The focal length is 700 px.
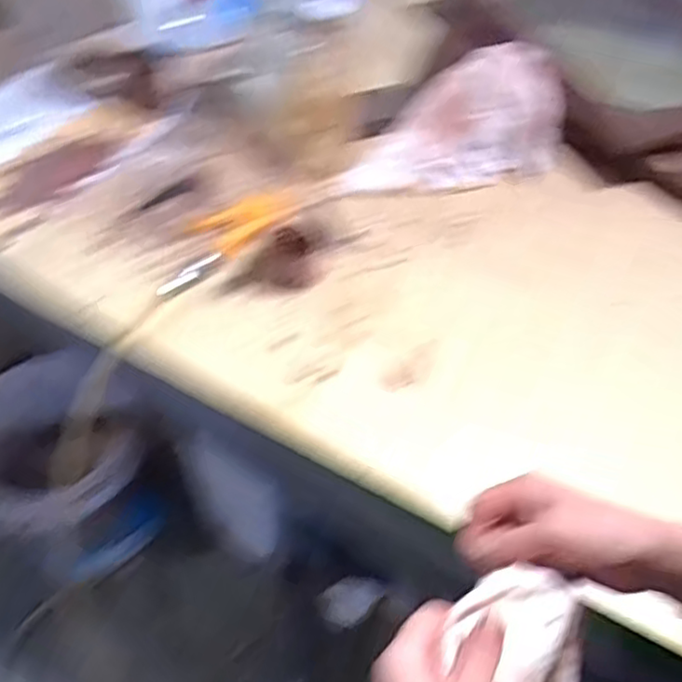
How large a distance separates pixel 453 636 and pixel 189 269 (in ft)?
1.596

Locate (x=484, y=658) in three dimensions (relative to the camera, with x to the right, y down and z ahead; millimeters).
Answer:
(79, 174, 382)

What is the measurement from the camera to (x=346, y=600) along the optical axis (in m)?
1.204

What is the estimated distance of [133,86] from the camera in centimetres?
102.3

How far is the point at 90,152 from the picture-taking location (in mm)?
949

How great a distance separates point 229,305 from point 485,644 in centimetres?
45.2

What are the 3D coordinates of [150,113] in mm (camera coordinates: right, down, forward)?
(-284, -339, 1036)

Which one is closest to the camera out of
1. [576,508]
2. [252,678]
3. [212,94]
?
[576,508]

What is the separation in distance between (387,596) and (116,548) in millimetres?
651

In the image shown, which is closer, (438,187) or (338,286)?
(338,286)

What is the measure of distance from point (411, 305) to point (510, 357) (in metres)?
0.144

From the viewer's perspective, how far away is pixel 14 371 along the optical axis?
1.352 metres

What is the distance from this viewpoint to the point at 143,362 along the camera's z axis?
67.8 cm

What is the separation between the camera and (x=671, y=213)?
2.761 ft

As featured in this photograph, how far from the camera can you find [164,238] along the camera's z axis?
2.687 ft

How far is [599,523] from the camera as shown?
43.9 centimetres

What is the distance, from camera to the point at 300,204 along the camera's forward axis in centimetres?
87.1

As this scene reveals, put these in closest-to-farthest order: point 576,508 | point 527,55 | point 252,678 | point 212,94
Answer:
point 576,508
point 527,55
point 212,94
point 252,678

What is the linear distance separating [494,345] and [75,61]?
31.46 inches

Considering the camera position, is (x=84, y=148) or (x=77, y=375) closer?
(x=84, y=148)

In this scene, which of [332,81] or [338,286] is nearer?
[338,286]

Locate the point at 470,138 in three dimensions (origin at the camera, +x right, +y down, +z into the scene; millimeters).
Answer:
(168, -262, 899)

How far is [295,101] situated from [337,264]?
0.794 feet
